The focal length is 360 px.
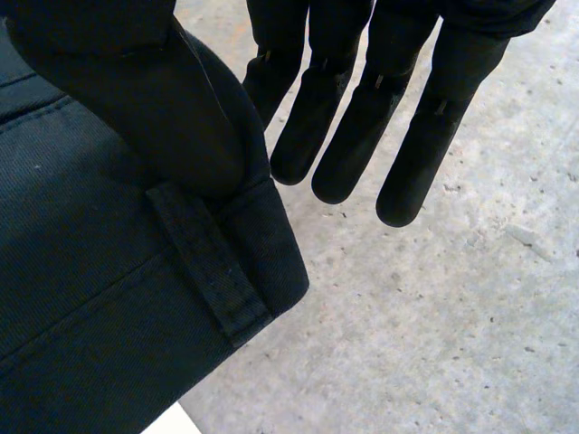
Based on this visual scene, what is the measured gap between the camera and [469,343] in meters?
0.505

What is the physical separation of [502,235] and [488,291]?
85 millimetres

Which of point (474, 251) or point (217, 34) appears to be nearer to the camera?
point (474, 251)

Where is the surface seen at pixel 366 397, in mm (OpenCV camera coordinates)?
(120, 273, 527)

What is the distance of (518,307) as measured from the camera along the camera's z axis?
1.630 ft

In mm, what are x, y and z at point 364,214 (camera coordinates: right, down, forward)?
(127, 1, 585)

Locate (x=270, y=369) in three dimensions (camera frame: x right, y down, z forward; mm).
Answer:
(-25, 251, 575)

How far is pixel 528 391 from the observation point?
0.474 m

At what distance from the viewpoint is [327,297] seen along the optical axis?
1.884 feet

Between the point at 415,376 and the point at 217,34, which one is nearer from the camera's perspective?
the point at 415,376

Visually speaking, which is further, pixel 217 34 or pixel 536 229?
pixel 217 34

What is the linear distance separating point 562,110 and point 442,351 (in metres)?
0.403

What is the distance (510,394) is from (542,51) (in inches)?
20.41

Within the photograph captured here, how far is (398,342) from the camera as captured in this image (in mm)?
531

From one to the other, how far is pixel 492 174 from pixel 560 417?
0.337 meters

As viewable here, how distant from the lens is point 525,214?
518 millimetres

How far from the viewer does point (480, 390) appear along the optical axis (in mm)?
489

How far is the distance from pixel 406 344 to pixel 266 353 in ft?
0.725

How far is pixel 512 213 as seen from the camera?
0.523 m

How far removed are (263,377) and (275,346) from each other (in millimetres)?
52

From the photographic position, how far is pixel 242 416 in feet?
1.870
